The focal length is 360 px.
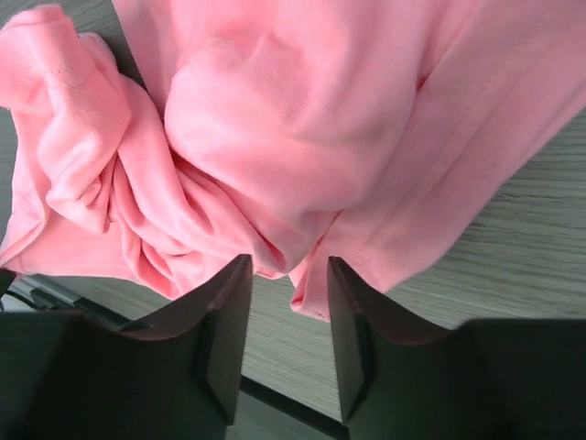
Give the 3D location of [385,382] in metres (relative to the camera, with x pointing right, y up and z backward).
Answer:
(0.015, -0.028, -0.060)

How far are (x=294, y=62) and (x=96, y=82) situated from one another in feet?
0.334

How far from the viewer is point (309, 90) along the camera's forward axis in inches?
4.85

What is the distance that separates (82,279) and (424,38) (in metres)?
0.433

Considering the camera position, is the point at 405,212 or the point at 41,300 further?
the point at 41,300

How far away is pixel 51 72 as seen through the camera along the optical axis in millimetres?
156

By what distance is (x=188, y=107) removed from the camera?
15.0 cm

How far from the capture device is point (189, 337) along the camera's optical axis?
0.067 meters

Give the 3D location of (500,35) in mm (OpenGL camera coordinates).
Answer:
(61, 54, -104)

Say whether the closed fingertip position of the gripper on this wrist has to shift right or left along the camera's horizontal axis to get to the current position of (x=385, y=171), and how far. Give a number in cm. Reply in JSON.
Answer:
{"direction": "right", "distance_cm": 3.8}

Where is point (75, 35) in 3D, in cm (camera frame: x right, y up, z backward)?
(-9.9, 8.3, -16.0)

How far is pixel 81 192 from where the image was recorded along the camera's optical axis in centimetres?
19.2

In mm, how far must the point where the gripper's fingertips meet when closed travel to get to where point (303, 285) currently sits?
33

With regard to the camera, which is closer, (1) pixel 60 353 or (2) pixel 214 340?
(1) pixel 60 353

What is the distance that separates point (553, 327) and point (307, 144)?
105mm

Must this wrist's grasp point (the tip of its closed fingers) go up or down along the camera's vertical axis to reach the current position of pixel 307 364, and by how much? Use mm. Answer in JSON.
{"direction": "down", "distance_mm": 75}

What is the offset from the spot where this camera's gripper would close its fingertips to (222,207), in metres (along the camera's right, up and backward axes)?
(-0.030, 0.023, -0.012)

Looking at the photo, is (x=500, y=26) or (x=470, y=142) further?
(x=470, y=142)

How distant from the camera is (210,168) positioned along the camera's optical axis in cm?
15.4

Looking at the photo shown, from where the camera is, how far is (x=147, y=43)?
19.7cm

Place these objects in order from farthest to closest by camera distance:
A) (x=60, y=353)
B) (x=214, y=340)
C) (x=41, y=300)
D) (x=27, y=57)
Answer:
(x=41, y=300) > (x=27, y=57) > (x=214, y=340) > (x=60, y=353)

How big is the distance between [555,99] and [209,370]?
122mm

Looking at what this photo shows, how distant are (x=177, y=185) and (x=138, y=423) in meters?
0.132

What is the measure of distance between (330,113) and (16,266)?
1.110 feet

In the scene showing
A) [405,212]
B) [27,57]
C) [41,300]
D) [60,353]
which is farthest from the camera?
[41,300]

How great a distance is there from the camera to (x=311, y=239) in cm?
15.7

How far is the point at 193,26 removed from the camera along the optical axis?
17.0 cm
